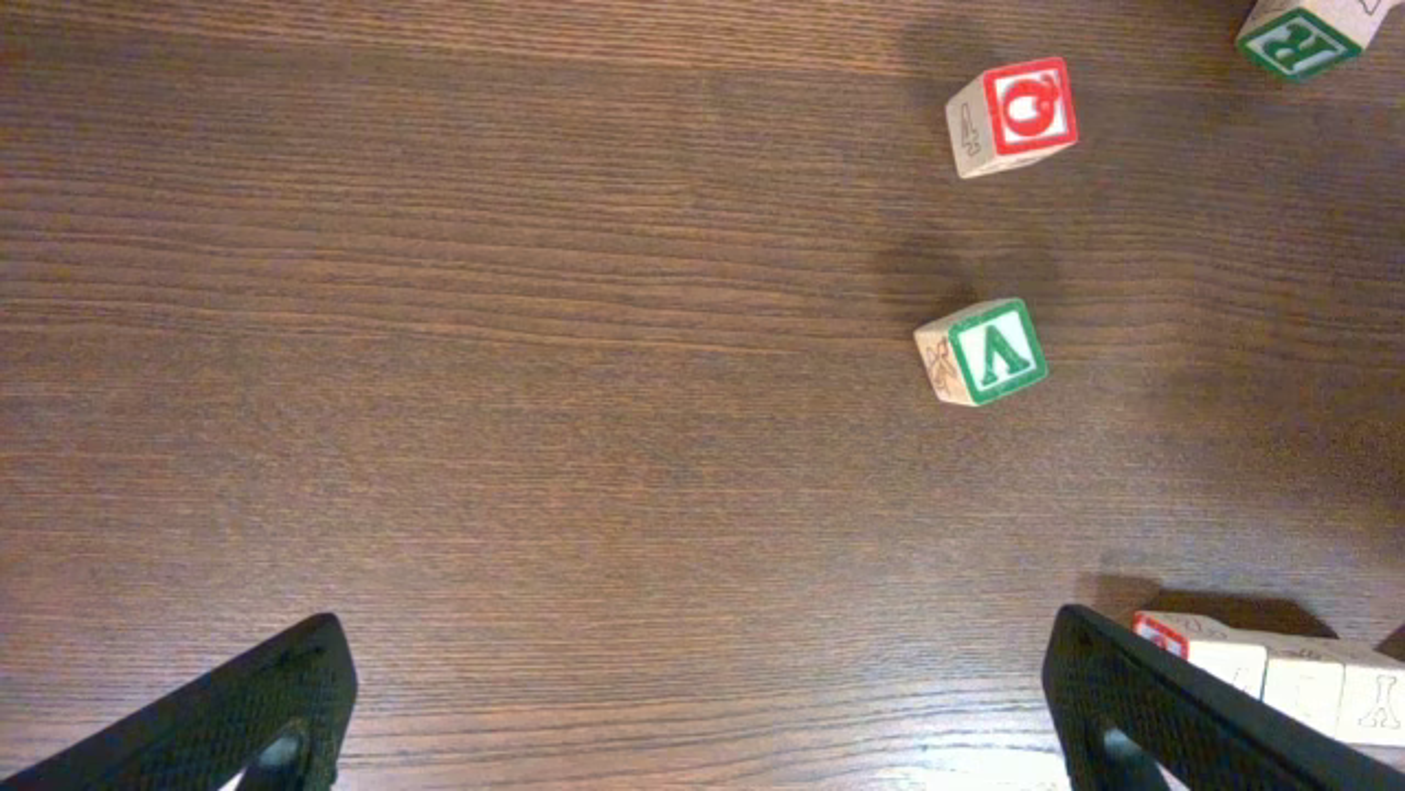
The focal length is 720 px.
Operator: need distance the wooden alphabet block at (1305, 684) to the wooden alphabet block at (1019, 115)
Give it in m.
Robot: 0.233
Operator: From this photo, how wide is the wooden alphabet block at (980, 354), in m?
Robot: 0.038
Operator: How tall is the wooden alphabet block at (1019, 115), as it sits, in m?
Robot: 0.032
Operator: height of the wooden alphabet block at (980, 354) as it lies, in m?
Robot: 0.031
